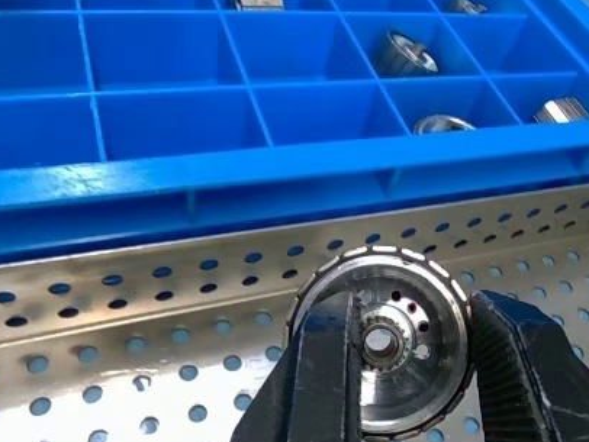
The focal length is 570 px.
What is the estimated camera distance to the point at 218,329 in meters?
0.200

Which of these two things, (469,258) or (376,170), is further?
(469,258)

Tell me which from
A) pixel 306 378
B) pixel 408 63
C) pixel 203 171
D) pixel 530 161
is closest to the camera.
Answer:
pixel 306 378

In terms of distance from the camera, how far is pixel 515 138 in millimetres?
205

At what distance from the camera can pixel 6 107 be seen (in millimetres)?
204

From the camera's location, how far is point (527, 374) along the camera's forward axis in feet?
0.227

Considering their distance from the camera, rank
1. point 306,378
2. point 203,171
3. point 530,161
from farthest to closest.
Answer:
point 530,161, point 203,171, point 306,378

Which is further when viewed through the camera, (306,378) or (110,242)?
(110,242)

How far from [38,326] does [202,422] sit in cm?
6.0

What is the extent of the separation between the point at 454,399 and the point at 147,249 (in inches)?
4.22

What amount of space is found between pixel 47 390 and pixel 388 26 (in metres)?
0.217

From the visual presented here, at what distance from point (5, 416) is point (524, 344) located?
158 mm

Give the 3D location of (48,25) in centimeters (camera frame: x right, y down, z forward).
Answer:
(-9.6, -7.6, 24.0)

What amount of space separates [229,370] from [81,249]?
60mm

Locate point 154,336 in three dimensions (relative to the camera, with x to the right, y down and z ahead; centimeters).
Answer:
(-4.6, 3.9, 19.5)

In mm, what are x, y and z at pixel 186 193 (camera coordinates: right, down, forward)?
(-31, -7, 170)

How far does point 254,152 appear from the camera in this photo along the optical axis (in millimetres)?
177

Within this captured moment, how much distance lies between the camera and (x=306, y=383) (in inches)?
2.79

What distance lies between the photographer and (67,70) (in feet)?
0.823

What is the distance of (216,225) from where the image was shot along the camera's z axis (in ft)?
0.603

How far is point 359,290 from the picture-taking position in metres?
0.099

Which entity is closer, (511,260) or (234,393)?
(234,393)
